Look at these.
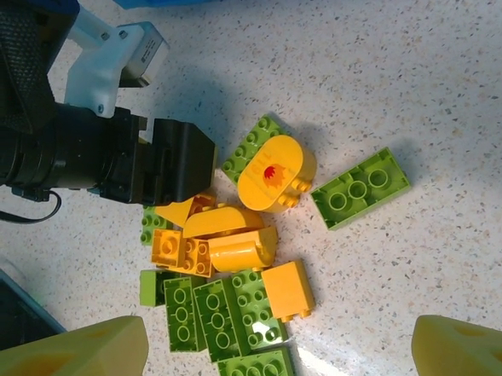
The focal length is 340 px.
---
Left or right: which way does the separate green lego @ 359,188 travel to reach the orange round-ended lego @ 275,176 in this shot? Left
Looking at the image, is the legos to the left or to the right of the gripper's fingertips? Left
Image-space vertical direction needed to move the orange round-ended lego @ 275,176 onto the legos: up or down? Down
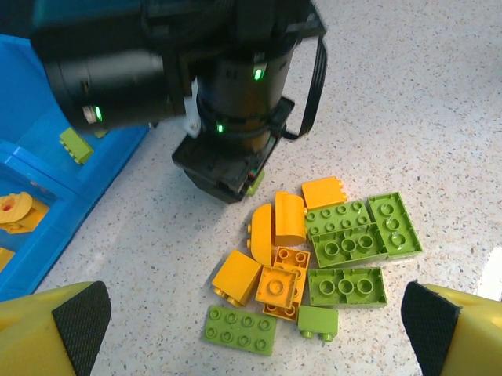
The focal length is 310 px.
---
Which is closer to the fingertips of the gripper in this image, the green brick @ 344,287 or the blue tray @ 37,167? The green brick
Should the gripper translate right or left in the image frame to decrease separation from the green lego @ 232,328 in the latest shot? Left
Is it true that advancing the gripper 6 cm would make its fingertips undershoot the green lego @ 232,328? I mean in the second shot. Yes
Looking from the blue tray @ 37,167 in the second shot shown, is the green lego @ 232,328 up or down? Down
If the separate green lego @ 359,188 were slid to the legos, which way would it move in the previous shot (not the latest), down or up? Down
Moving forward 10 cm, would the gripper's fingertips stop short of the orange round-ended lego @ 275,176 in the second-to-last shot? Yes
